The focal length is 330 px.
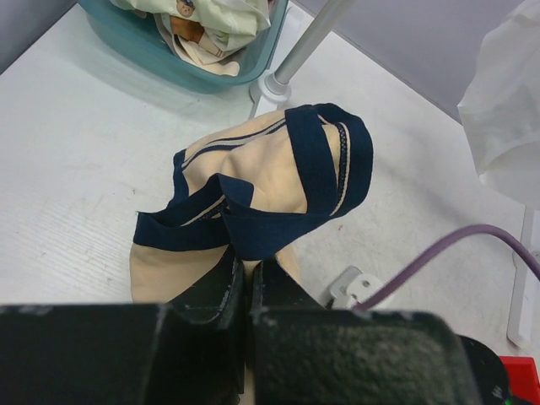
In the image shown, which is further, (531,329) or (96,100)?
(531,329)

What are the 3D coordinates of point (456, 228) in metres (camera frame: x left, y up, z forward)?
(-0.340, -0.040, 0.597)

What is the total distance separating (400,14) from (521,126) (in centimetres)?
32.2

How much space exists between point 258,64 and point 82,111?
0.738 feet

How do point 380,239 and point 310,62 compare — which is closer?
point 380,239

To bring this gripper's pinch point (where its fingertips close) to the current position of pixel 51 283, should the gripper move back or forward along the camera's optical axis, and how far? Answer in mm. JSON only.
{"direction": "forward", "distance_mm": 175}

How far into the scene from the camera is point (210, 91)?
17.89 inches

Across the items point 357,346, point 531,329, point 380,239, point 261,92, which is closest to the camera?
point 357,346

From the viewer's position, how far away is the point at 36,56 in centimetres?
38.9

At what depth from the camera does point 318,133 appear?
0.13 metres

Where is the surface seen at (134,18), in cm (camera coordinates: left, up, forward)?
(17.8, 24.9, 43.6)

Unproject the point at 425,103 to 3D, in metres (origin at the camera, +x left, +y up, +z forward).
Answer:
(-0.325, 0.213, 0.681)

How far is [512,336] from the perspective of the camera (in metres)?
0.55

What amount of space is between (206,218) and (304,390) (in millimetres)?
110

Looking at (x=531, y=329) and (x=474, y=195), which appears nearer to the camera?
(x=531, y=329)

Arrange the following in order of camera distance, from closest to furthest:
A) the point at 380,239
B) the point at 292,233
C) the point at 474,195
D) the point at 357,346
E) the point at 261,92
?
1. the point at 357,346
2. the point at 292,233
3. the point at 261,92
4. the point at 380,239
5. the point at 474,195

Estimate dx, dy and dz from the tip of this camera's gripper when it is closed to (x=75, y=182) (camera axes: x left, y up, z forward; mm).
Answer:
(208, 43, 213)

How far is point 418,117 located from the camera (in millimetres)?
654

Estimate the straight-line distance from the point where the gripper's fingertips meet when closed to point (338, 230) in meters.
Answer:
0.36

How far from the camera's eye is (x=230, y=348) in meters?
0.06

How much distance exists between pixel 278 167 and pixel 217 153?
0.03 meters

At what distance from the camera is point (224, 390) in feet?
0.23

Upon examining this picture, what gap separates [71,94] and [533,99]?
54.8 centimetres

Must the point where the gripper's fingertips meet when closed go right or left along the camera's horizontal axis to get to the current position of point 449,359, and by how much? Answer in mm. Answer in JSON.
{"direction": "right", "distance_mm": 22}

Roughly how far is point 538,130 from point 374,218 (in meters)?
0.23

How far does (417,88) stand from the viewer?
27.24 inches

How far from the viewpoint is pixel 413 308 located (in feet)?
1.64
